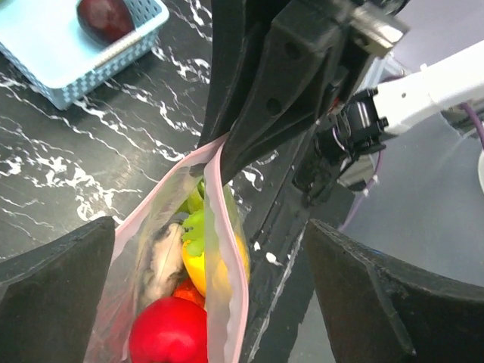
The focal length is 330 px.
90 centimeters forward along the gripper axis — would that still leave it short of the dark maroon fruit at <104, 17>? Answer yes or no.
no

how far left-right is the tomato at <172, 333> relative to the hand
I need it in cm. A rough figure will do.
left by 3 centimeters

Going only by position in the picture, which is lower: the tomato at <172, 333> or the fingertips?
the tomato at <172, 333>

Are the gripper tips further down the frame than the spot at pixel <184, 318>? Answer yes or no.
no

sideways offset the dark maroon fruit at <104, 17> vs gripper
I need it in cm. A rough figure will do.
left by 15 centimeters

